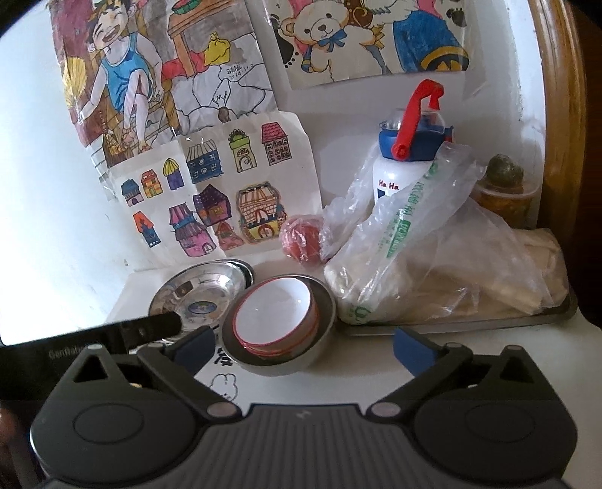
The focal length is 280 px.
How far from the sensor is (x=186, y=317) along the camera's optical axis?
0.372 metres

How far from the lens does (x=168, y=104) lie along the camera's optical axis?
0.333 meters

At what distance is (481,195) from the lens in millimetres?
296

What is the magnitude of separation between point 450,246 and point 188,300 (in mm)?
364

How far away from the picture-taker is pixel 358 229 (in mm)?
287

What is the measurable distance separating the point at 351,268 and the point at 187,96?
333mm

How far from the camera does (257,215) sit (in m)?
0.439

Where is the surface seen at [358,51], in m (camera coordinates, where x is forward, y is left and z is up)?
(0.279, -0.069, 0.268)

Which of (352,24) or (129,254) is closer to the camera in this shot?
(352,24)

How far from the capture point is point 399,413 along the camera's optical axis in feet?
0.173

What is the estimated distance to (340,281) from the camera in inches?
10.65

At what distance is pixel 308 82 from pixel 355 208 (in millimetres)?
181

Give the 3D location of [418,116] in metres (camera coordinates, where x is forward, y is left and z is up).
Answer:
(0.237, -0.115, 0.145)

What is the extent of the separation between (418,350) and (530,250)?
228 mm

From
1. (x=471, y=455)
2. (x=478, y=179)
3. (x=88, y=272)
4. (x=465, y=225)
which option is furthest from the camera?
(x=88, y=272)

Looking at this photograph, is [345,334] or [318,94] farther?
[318,94]

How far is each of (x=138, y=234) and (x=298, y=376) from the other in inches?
16.86

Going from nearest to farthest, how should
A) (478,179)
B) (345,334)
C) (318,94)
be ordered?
(478,179) → (345,334) → (318,94)

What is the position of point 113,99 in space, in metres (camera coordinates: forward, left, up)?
(0.320, 0.314, 0.264)

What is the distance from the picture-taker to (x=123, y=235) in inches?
19.41

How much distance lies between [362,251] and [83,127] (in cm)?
51.8

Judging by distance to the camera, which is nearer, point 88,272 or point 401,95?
point 401,95

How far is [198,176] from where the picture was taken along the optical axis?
0.401 metres
